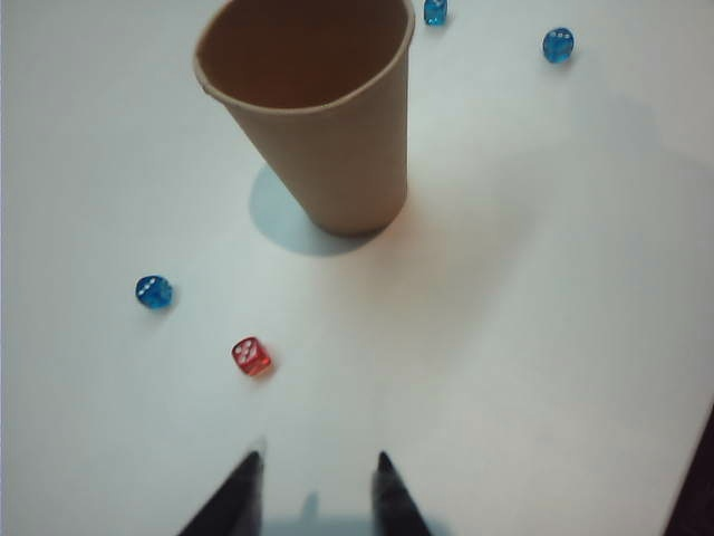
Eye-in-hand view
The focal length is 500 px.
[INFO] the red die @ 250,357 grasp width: 0.013m.
